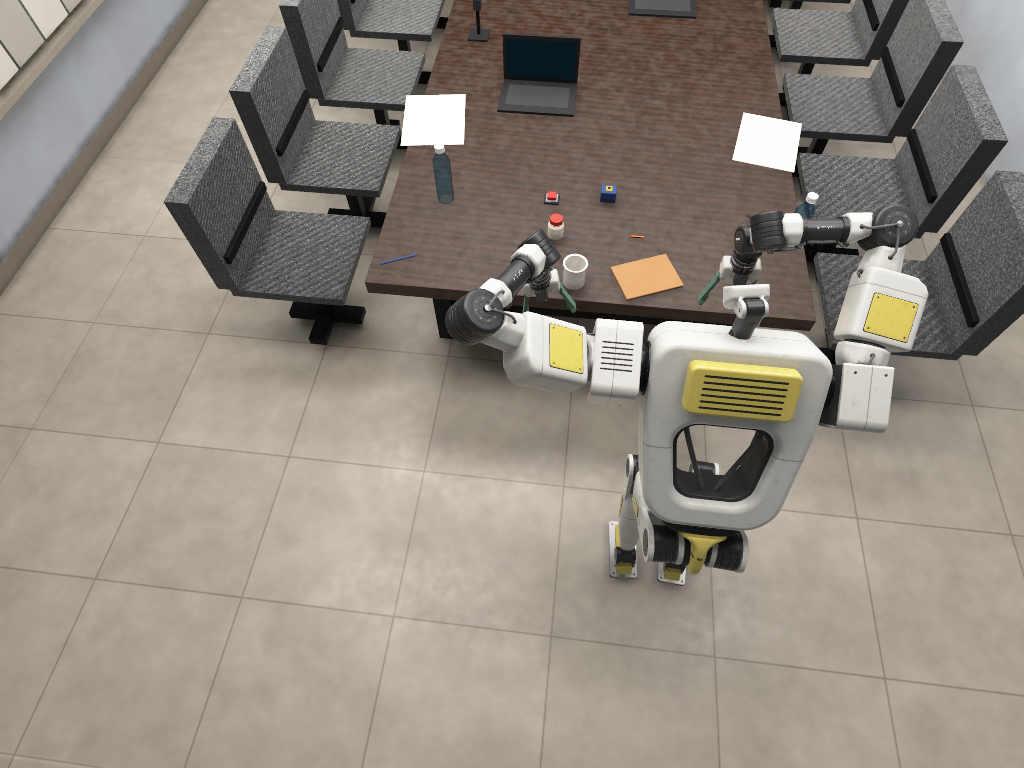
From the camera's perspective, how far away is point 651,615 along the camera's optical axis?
236.5cm

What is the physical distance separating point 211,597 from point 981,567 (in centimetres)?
299.8

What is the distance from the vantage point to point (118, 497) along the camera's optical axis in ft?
8.660

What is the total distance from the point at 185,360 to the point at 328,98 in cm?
153.5

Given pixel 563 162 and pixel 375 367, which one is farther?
pixel 375 367

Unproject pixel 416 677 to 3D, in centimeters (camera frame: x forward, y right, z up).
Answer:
(226.3, -34.5, -106.2)

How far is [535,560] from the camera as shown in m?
2.479

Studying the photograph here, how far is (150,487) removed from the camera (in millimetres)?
2662

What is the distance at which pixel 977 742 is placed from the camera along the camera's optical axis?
7.009 ft

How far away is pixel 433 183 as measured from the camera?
2547 millimetres

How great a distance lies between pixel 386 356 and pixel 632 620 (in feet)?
5.263

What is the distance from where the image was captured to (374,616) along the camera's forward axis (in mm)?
2376

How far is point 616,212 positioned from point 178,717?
2445 millimetres

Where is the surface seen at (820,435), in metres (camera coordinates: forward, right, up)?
(2.752, 1.357, -0.227)

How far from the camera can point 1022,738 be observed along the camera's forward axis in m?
2.141

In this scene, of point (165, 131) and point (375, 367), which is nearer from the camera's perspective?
point (375, 367)

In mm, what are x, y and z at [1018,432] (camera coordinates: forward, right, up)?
(2748, 2224, -213)

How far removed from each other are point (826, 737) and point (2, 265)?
167.79 inches

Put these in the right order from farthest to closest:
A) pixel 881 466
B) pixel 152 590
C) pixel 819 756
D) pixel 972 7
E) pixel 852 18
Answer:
pixel 972 7, pixel 852 18, pixel 881 466, pixel 152 590, pixel 819 756

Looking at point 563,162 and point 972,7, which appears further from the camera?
point 972,7

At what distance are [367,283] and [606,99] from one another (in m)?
1.430

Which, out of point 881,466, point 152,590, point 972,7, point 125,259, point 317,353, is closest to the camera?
point 152,590

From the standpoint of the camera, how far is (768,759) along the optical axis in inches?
83.37
